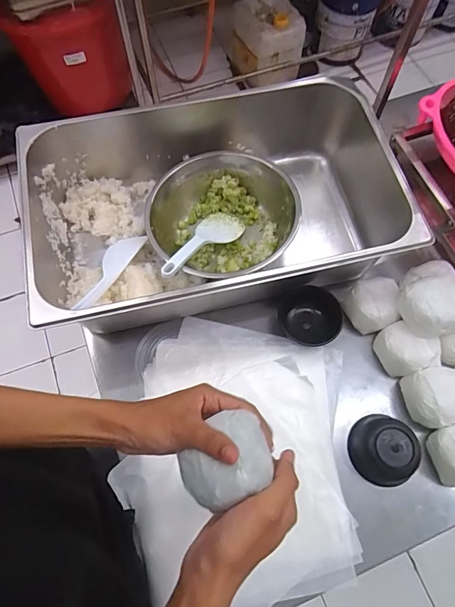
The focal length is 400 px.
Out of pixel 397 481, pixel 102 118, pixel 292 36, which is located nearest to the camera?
pixel 397 481

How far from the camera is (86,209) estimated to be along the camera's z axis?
0.676m

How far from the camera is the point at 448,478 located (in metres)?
0.529

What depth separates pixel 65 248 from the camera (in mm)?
631

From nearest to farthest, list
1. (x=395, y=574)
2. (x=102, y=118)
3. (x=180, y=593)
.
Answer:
(x=180, y=593), (x=102, y=118), (x=395, y=574)

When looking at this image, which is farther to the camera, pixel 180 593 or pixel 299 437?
pixel 299 437

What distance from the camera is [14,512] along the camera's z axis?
0.298m

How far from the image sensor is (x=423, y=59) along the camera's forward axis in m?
2.174

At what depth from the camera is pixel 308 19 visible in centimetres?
202.2

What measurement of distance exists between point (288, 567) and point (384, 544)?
0.417 feet

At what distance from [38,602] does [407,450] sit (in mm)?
432

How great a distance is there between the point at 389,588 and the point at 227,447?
1.335m

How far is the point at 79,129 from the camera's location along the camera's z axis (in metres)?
0.598

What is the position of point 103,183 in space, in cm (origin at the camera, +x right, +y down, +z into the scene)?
(-21.3, -20.6, 68.5)

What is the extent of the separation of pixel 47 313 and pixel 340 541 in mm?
463

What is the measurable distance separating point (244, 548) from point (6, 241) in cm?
173.5

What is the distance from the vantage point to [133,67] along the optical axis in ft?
5.692

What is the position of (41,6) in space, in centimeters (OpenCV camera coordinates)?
(-59.5, -95.0, 127.7)

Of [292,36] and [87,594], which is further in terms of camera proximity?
[292,36]

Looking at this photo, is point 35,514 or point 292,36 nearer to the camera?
point 35,514

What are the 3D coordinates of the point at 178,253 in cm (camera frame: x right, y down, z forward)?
(-7.0, -7.2, 57.0)

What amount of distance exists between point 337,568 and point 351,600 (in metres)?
1.025

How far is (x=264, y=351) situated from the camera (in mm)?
605
